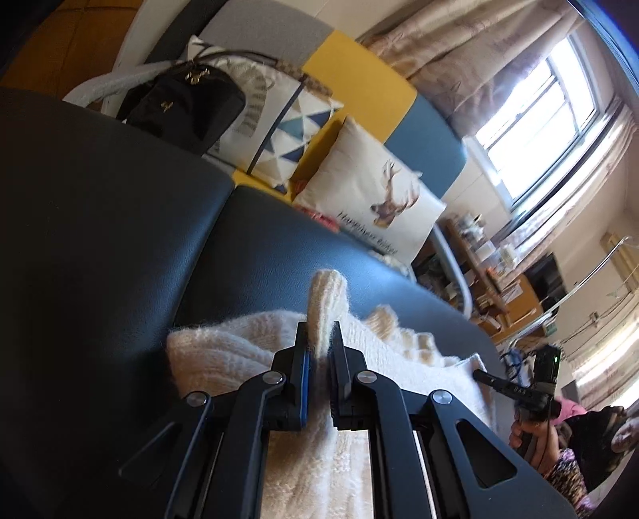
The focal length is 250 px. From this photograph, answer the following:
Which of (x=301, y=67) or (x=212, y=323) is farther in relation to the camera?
(x=301, y=67)

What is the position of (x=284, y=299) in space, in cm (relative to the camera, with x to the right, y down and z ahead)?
(-2.8, 3.0, 23.1)

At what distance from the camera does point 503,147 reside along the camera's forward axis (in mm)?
1036

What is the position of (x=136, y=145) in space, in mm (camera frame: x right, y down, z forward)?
(-218, -149, 216)

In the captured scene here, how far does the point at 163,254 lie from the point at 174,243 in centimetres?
1.7

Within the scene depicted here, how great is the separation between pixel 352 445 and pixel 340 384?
112mm

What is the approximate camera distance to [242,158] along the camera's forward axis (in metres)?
0.613

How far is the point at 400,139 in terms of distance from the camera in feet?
2.469

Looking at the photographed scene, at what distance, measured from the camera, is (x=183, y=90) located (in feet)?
1.357

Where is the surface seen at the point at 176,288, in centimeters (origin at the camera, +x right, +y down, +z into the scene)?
(-10.6, 1.6, 16.8)

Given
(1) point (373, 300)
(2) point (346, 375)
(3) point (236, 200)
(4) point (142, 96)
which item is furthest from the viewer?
(4) point (142, 96)

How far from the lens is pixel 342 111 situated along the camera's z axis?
664mm

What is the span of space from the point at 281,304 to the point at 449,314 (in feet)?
1.383

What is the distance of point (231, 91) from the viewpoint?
1.428 ft

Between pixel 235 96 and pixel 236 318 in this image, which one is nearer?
pixel 236 318

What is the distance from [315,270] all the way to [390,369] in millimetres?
138

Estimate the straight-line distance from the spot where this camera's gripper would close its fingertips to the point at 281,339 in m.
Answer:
0.038

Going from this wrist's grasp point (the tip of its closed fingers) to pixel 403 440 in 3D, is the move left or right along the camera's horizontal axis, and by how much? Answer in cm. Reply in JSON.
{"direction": "right", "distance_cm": 2.4}

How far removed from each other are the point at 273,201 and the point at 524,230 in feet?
5.810

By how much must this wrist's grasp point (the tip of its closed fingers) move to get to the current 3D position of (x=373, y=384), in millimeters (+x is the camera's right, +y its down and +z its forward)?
(20, 5, -55)

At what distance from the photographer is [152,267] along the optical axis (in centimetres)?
16.3

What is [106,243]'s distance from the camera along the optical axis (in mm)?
143

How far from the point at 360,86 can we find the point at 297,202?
450mm

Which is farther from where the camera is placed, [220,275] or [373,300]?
[373,300]

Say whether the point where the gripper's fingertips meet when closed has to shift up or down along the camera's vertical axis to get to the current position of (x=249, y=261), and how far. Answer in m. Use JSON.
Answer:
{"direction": "up", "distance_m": 0.040}

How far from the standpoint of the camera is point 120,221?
16.1cm

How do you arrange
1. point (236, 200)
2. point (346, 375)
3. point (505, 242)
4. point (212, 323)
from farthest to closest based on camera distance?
point (505, 242) > point (236, 200) > point (212, 323) > point (346, 375)
